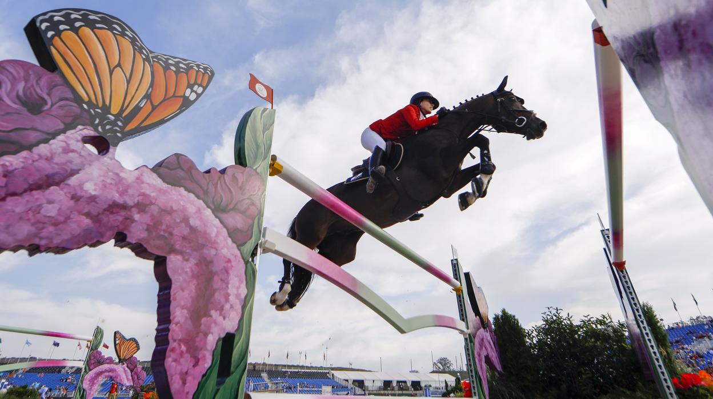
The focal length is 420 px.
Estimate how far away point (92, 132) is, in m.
2.256
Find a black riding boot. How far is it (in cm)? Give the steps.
Location: (376, 169)
Opposite edges: (371, 192), (380, 147)
Size in pixels = sqrt((380 - 371)^2 + (192 - 147)^2) = 46 px
Actual size ≈ 52.3 cm
Distance from the camera = focal length * actual size / size in pixels = 420 * 52.3 / 46 = 477.5 cm
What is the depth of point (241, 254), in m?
2.724
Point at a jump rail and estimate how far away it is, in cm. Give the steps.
Location: (351, 284)
Opposite edges: (262, 235), (466, 332)
Size in pixels = sqrt((466 - 262)^2 + (332 - 235)^2) = 226 px
Actual size ≈ 182.0 cm
Distance from the camera = focal length * actual size / size in pixels = 420 * 182.0 / 226 = 338.2 cm
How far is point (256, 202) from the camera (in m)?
2.904
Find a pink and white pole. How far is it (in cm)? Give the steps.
Location: (353, 218)
Opposite edges: (271, 162), (460, 289)
Size in pixels = sqrt((460 - 271)^2 + (289 - 162)^2) = 228 px
Actual size ≈ 203.0 cm
Distance from the camera = focal length * actual size / size in pixels = 420 * 203.0 / 228 = 373.9 cm
